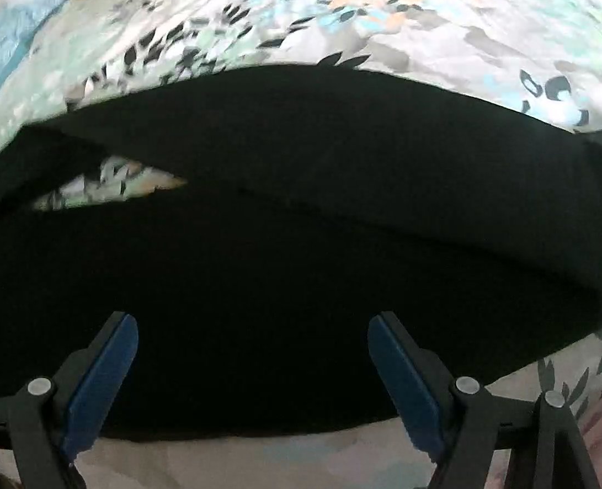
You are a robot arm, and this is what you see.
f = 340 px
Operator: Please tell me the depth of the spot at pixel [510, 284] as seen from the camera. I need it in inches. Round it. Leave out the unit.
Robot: 6
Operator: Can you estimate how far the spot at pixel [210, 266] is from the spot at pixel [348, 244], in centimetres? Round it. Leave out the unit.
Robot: 8
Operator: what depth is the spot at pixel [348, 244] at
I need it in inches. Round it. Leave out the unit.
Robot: 7
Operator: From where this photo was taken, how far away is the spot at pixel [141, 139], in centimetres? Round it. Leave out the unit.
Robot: 28
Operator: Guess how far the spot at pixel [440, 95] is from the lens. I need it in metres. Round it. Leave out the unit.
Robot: 0.24
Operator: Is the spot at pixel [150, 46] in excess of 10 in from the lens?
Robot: yep
